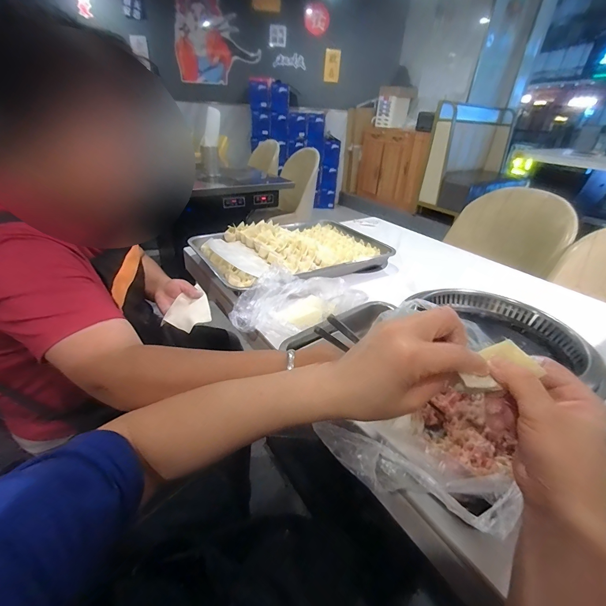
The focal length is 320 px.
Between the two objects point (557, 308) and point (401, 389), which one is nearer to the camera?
point (401, 389)

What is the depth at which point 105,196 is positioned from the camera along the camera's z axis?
2.760ft

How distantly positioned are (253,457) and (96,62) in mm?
1181

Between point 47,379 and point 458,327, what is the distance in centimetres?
62.8

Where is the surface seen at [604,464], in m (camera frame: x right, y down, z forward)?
(0.196, 0.105, 0.209)

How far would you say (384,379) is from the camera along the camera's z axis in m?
0.233

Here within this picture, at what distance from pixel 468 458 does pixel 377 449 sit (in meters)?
0.114

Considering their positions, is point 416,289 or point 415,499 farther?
point 416,289

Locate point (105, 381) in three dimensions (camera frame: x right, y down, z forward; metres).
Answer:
(-0.223, 0.088, 0.363)

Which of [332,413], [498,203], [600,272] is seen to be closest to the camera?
[332,413]

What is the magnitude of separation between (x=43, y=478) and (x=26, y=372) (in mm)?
414

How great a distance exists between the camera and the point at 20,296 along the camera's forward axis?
0.389 metres

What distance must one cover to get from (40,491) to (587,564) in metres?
0.346

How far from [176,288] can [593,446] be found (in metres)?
0.674

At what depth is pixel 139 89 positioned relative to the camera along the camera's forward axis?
2.412 feet

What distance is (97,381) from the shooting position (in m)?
0.364

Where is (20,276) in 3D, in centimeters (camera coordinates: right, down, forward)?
(-34.3, -3.2, 39.1)

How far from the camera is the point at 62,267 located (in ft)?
1.365

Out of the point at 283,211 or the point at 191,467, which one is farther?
the point at 283,211

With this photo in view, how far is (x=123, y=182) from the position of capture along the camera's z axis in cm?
85.8

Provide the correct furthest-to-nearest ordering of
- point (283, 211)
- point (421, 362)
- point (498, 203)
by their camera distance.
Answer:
point (283, 211), point (498, 203), point (421, 362)

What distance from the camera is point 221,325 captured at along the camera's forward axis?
1028mm

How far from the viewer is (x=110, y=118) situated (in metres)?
0.705
